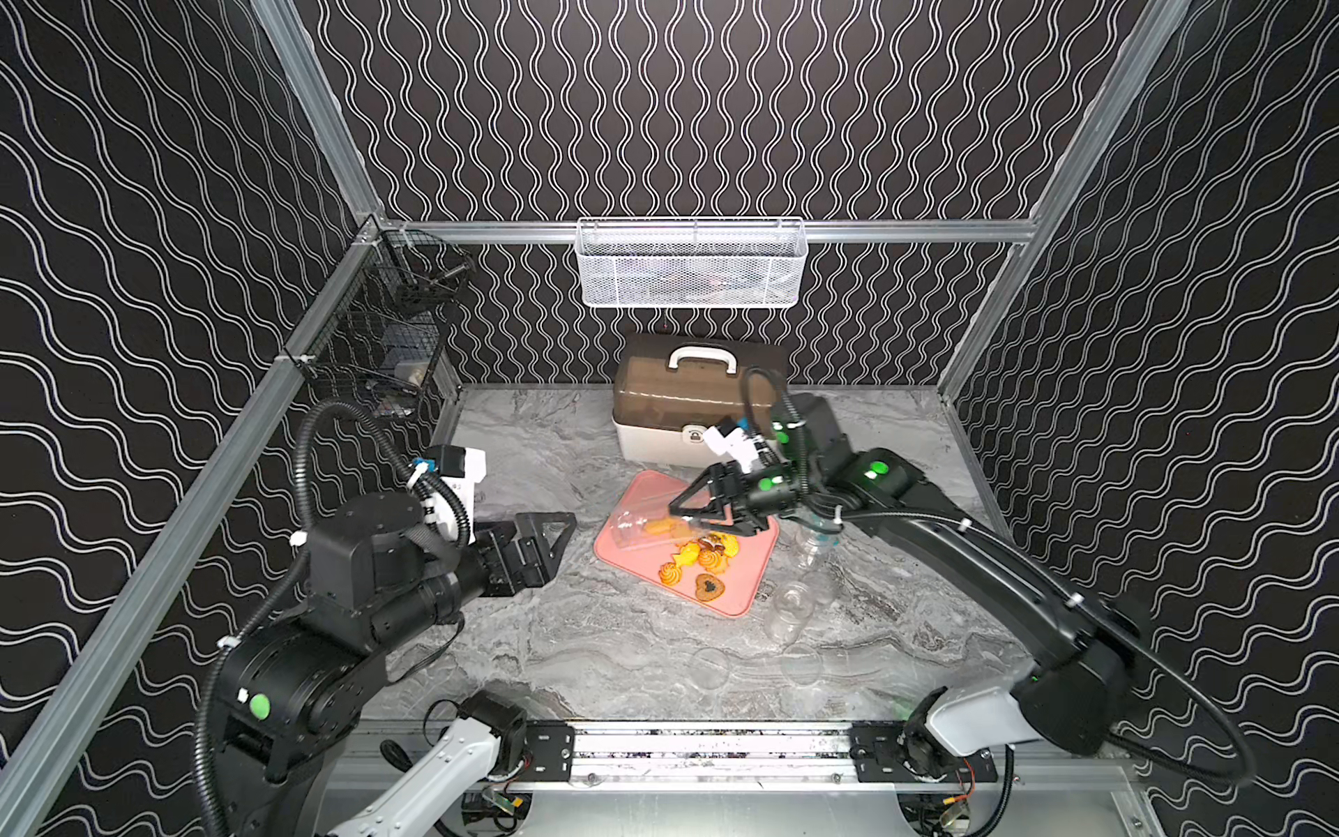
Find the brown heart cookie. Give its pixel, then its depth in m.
(706, 586), 0.909 m
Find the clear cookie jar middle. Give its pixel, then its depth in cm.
(792, 605), 89.8 cm
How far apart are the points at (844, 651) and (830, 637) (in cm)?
2.9
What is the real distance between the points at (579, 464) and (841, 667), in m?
0.621
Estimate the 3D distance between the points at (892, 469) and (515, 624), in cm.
66.6
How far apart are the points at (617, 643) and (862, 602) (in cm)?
42.8
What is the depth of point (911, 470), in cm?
53.1
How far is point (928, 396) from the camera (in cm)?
122.4
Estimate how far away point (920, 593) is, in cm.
91.1
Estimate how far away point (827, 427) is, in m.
0.561
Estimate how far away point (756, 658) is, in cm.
84.4
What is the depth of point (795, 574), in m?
0.942
